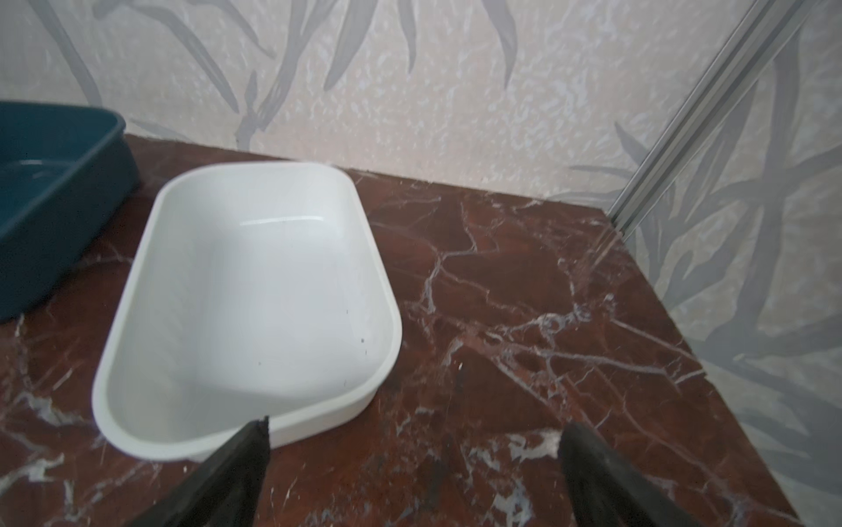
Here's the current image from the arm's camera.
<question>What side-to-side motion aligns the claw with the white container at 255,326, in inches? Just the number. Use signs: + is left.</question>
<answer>+5.0</answer>
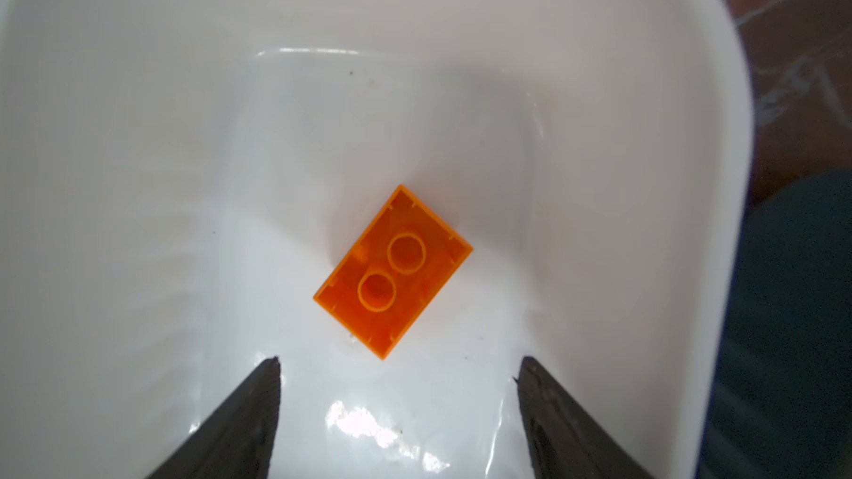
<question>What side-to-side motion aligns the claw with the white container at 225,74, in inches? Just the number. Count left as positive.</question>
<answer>+2.6</answer>
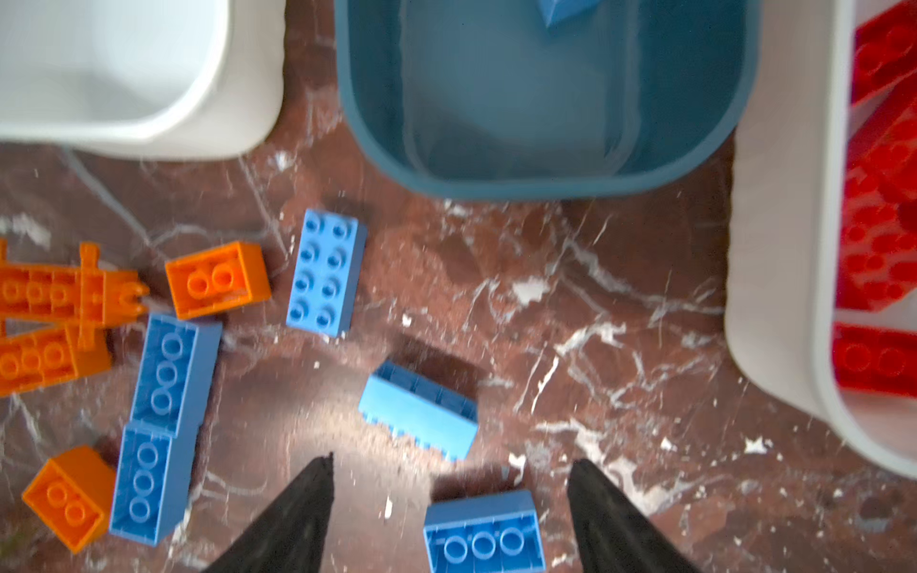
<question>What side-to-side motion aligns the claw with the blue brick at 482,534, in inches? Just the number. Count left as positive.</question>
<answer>-0.9</answer>
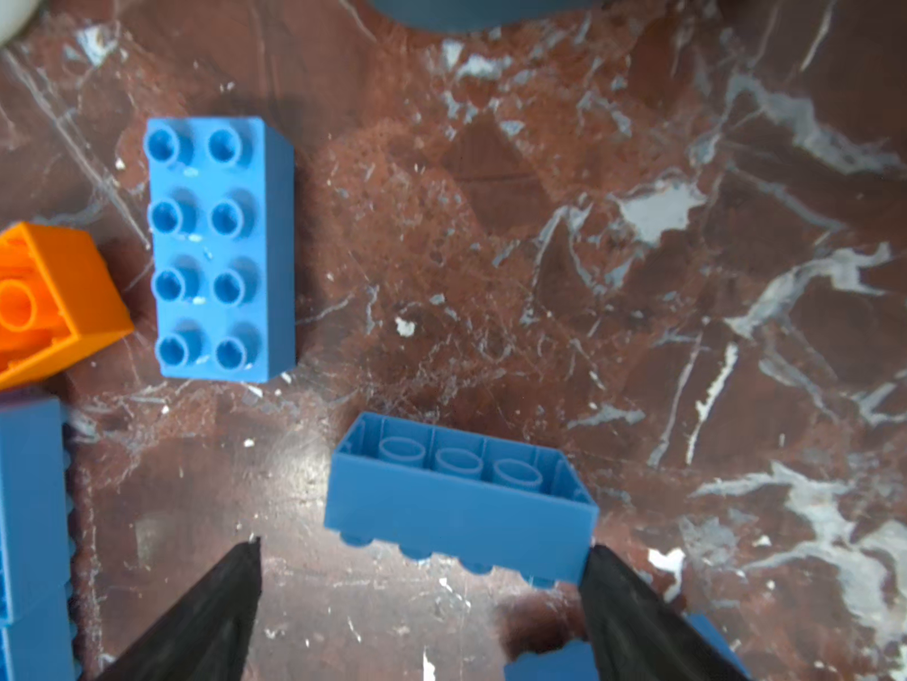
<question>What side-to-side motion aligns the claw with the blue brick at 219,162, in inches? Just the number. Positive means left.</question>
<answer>+1.8</answer>
